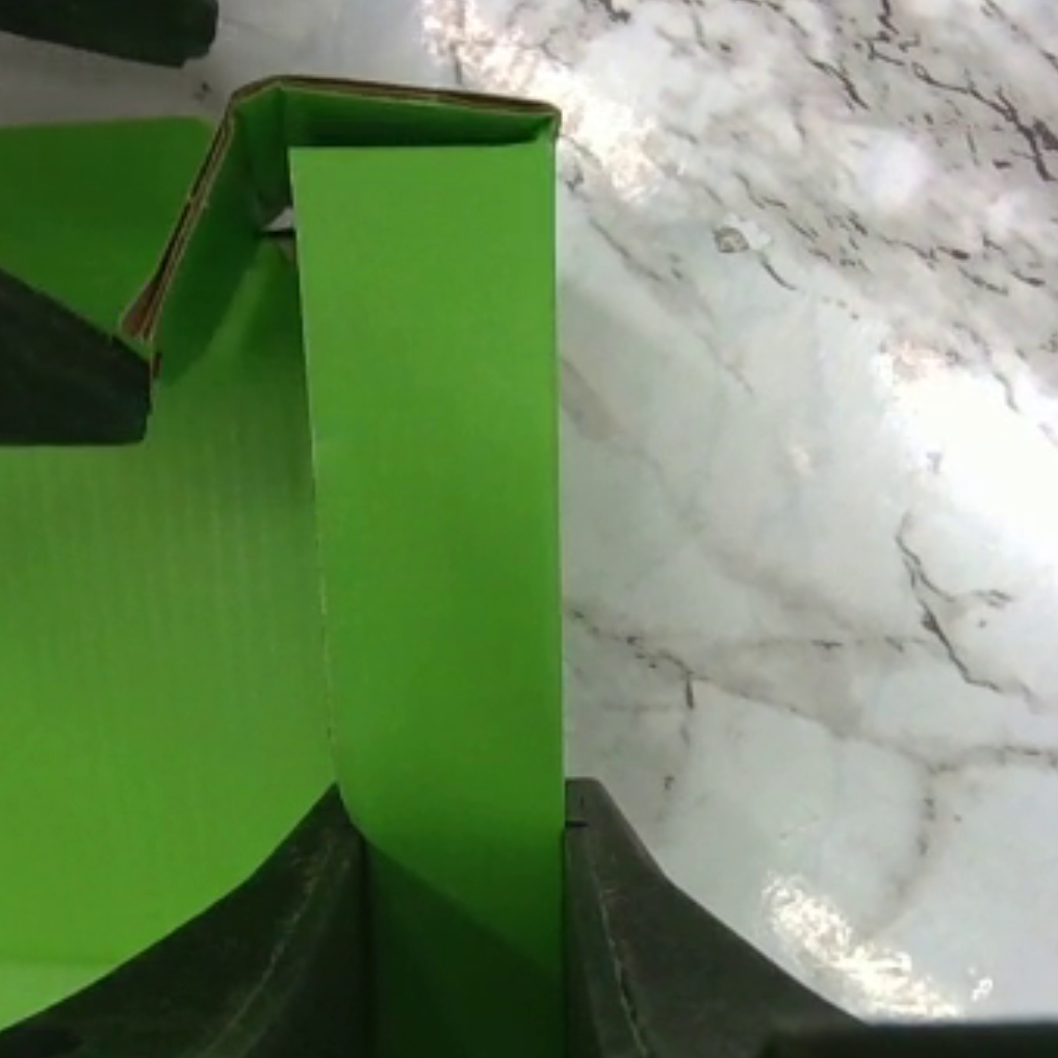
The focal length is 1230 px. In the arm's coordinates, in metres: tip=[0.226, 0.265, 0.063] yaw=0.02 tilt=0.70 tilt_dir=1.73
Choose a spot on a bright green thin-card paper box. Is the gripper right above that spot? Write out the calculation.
Bright green thin-card paper box: at (57, 685)
Spot straight below the gripper: (470, 808)
Gap right in the image ≈ -0.076 m
Gap up in the image ≈ 0.005 m
Image right, in the arm's axes = (cos(yaw), sin(yaw)) = (cos(0.02), sin(0.02)) = (1.000, 0.020)
Image up, in the arm's axes = (-sin(yaw), cos(yaw)) = (-0.020, 1.000)
Move = gap right × image right + gap up × image up = -0.076 × (1.000, 0.020) + 0.005 × (-0.020, 1.000) = (-0.076, 0.003) m
Goal = tip + move = (0.226, 0.265) + (-0.076, 0.003) = (0.150, 0.268) m
Distance to move = √((-0.076)² + 0.003²) = 0.076 m
Lined up (within 0.02 m)? 0.076 ≥ 0.02, so no
